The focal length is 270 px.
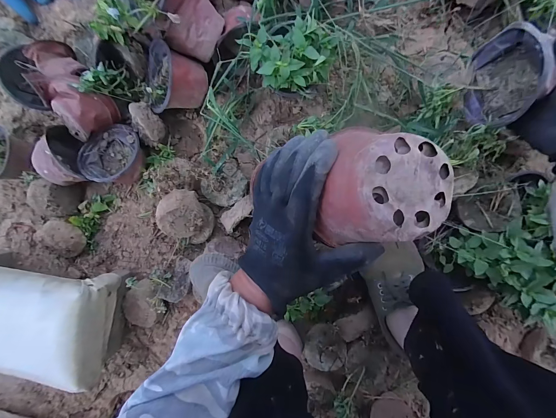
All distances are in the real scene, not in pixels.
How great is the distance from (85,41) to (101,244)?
1.212 feet

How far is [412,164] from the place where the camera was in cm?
18.0

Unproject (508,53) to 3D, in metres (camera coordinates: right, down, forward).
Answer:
(0.262, -0.176, 0.312)

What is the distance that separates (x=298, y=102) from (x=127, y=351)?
1.927 ft

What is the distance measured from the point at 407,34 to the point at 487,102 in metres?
0.226

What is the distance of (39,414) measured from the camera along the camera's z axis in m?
0.569

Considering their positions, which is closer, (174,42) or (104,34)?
(104,34)

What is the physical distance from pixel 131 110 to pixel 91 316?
0.330m

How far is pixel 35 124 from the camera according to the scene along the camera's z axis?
544 millimetres

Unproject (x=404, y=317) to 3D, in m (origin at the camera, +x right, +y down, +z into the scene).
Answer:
(0.176, 0.151, 0.383)

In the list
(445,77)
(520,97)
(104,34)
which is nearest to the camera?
(520,97)

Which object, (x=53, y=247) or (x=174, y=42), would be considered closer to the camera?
(x=174, y=42)

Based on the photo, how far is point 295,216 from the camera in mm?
220

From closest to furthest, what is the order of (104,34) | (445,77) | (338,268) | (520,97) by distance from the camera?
(338,268) < (520,97) < (104,34) < (445,77)

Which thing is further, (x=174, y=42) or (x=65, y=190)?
(x=65, y=190)

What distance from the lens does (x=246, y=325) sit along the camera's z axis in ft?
0.771

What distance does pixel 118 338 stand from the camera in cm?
52.9

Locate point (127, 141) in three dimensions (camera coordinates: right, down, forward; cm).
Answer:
(-26.6, -12.0, 48.6)

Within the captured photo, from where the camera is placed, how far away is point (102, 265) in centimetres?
54.0

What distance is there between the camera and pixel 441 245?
42.3cm

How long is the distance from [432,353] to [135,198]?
1.751 ft

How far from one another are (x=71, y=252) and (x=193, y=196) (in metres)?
0.272

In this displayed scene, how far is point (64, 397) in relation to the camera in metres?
0.568
